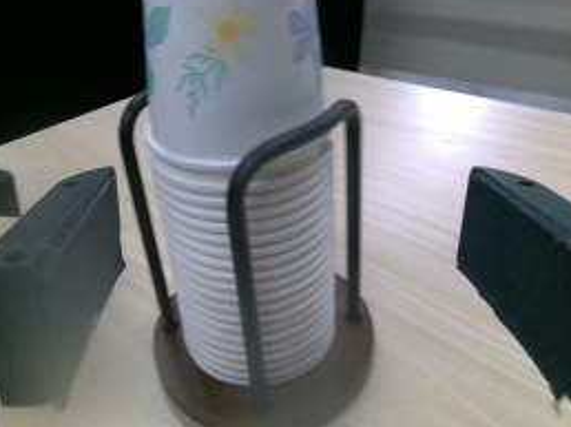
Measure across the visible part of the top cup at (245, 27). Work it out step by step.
True span ≈ 5.6 cm
Opposite edges: (147, 34), (317, 23)
Apparent span = √((317 - 147)² + (34 - 23)²) = 170 px
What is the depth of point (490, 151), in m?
0.38
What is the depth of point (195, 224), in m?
0.17
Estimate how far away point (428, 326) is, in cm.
23.9
